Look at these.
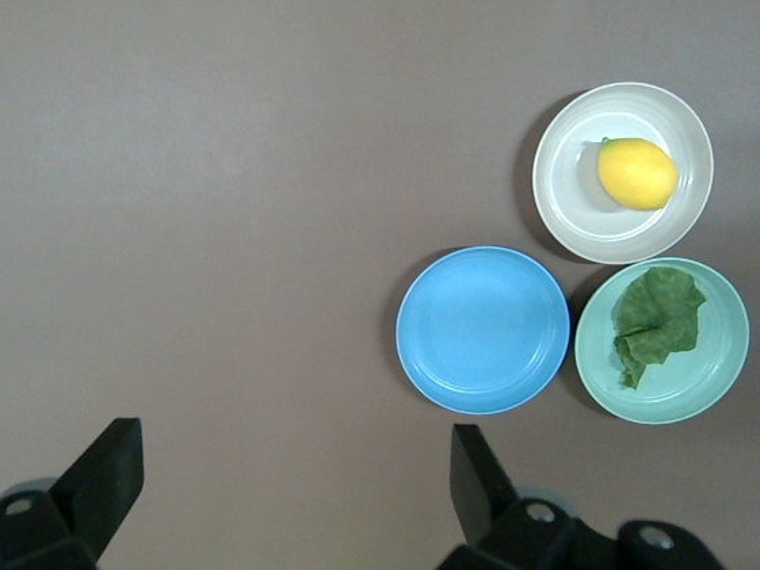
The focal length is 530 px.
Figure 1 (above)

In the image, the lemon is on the right.
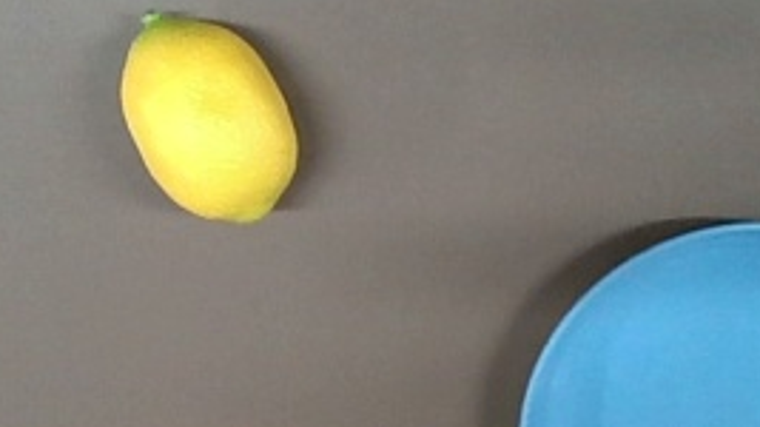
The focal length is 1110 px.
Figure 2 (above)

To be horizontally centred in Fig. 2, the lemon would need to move right.
